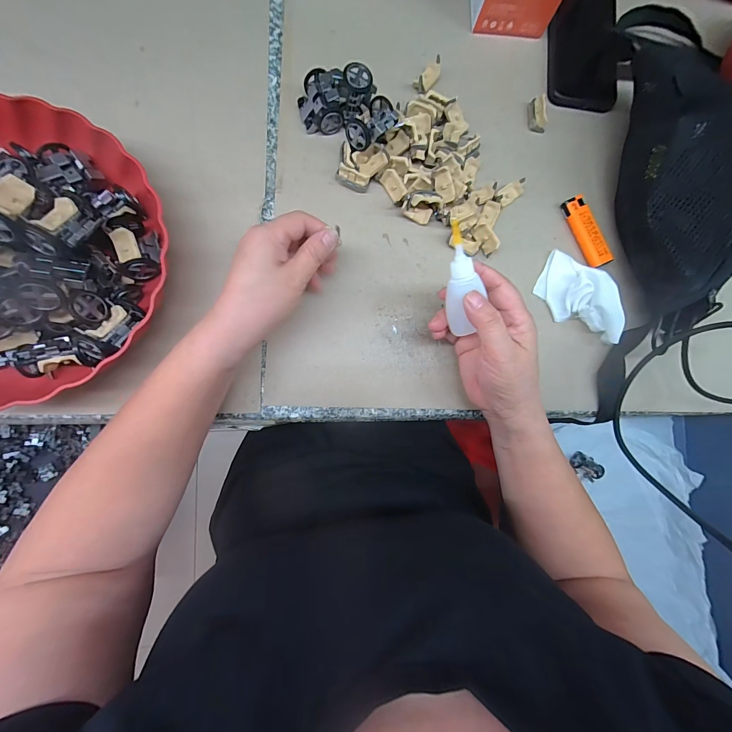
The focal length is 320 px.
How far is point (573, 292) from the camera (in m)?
0.32
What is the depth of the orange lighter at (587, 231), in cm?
35.3
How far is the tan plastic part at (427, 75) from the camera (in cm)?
34.8
